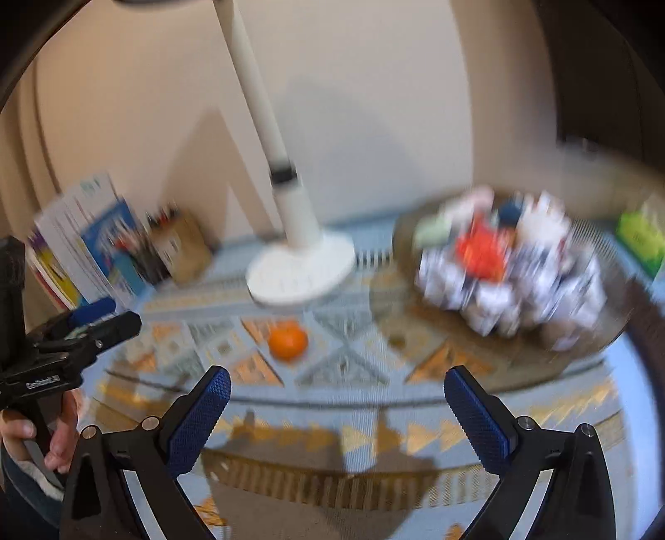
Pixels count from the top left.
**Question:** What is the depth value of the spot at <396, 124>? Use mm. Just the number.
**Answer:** 284

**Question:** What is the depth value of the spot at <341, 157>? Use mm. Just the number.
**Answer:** 320

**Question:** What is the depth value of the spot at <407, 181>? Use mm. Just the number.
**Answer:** 335

